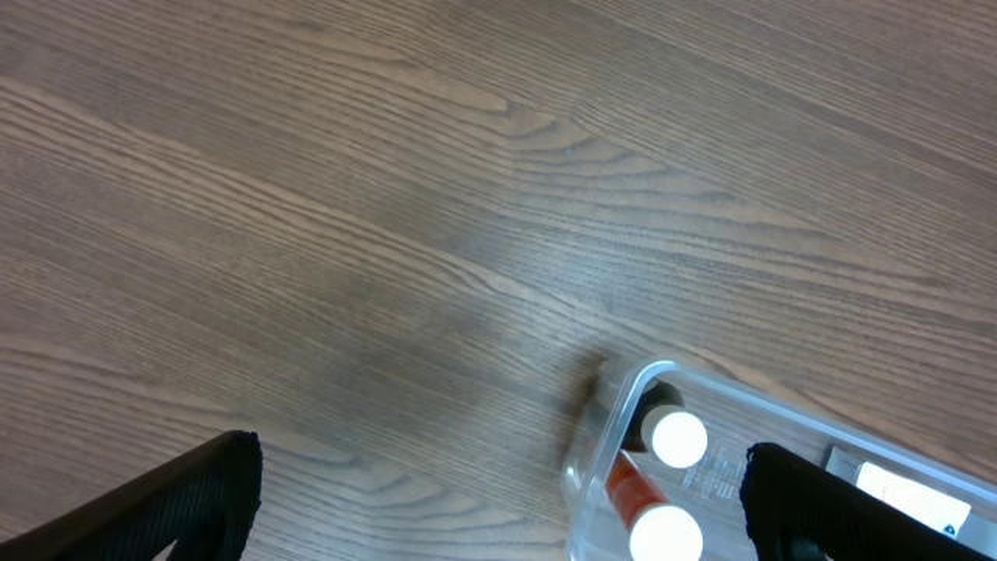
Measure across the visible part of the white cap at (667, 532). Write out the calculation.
Physical span ≈ 3.4 cm
Opposite edges: (630, 532), (701, 532)
Span in pixels = 701 − 630 = 71 px
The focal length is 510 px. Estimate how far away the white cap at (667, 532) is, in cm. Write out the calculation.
Distance = focal length × physical span ÷ span in pixels = 510 × 3.4 ÷ 71 = 24.4 cm
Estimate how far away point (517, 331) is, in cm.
37.3
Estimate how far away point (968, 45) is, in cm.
40.1
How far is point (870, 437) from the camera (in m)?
0.39
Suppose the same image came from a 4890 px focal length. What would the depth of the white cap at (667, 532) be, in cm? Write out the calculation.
Distance = focal length × physical span ÷ span in pixels = 4890 × 3.4 ÷ 71 = 234.2 cm
